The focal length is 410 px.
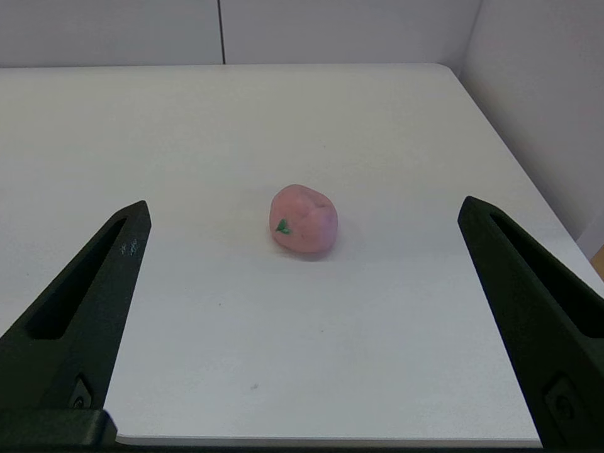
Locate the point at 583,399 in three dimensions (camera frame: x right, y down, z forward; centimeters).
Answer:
(4.9, 3.0, 7.5)

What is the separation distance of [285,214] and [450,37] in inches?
19.23

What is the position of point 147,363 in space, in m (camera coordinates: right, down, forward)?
(-0.103, 0.091, 0.260)

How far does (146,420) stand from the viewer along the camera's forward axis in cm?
23.3

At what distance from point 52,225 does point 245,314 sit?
20.8 centimetres

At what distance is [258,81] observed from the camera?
59.9cm

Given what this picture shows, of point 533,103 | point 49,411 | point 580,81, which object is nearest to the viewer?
point 49,411

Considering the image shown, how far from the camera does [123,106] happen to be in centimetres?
53.2

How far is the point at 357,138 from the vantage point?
0.484 metres

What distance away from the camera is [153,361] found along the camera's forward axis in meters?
0.261

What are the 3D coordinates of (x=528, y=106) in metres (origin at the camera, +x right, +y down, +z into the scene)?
(0.262, -0.140, 0.497)

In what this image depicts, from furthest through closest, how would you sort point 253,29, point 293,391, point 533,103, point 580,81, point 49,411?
point 253,29 > point 533,103 > point 580,81 > point 293,391 > point 49,411

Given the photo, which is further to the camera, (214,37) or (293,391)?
(214,37)

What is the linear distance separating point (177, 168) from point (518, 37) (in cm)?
44.0

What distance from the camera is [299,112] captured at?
52.7 centimetres

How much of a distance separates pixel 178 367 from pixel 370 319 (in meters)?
0.137

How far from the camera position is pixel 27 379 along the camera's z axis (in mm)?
63

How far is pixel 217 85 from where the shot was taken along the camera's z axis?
585 mm

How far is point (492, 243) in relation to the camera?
0.106 metres

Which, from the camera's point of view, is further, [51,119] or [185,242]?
[51,119]

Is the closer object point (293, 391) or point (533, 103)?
point (293, 391)

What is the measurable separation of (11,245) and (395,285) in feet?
1.072

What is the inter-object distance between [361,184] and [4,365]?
1.228 feet
